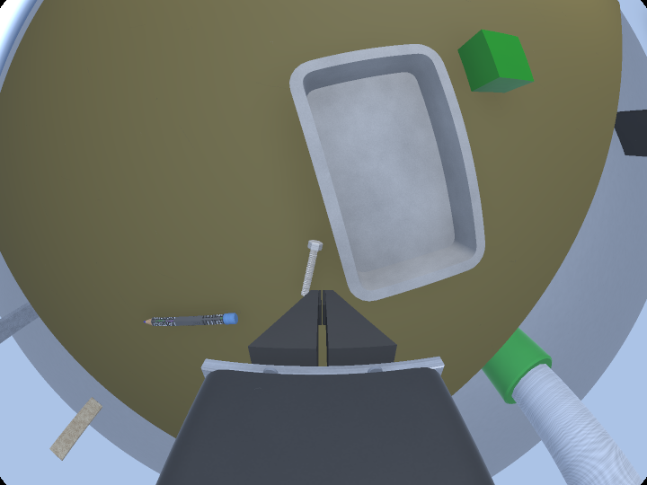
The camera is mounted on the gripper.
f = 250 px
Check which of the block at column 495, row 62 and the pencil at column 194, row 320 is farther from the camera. The pencil
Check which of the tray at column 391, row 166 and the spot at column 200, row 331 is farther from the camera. The spot at column 200, row 331
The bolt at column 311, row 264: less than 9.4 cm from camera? No
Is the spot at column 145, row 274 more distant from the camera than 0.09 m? Yes
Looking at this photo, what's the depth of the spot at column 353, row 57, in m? 0.123 m
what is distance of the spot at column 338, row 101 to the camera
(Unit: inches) 6.3 in
